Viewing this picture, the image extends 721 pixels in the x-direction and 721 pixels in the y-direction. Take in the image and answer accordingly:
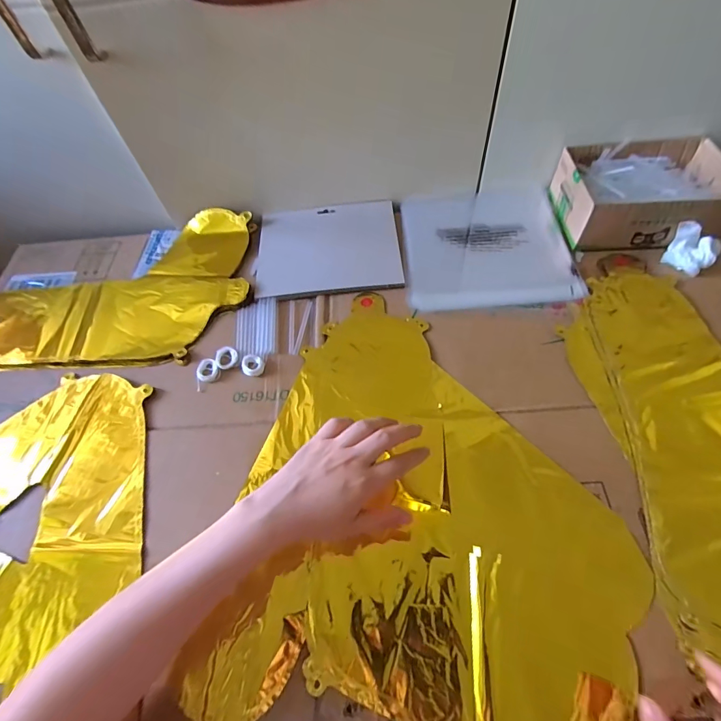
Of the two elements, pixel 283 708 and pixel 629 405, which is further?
pixel 629 405

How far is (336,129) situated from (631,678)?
71.8cm

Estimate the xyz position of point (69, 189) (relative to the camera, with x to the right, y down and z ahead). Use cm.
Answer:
(-68.1, -40.0, 94.4)

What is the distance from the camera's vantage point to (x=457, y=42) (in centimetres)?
60.8

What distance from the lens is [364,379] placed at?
1.500 ft

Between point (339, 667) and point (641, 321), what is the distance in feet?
1.57

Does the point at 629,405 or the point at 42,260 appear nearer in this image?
the point at 629,405

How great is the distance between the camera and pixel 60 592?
0.37 meters

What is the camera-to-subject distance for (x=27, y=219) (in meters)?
0.88

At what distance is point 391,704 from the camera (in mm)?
316

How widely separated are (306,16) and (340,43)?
0.06 m

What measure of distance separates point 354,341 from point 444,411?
13.6 cm

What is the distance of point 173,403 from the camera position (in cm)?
45.7

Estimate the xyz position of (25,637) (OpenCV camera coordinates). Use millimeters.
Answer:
(-295, 244, 355)

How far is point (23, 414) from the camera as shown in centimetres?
46.4

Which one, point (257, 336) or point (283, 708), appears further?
point (257, 336)

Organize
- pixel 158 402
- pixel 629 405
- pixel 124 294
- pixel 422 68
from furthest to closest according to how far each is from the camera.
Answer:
pixel 422 68 → pixel 124 294 → pixel 158 402 → pixel 629 405

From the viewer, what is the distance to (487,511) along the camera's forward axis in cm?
37.5

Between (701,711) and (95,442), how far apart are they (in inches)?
22.80

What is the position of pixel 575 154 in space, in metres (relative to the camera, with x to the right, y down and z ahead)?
(0.292, -0.279, 0.548)

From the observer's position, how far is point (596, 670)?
1.037ft

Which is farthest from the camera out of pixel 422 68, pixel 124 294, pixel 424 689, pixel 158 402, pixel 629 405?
pixel 422 68

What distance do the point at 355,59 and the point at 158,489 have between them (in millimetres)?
631
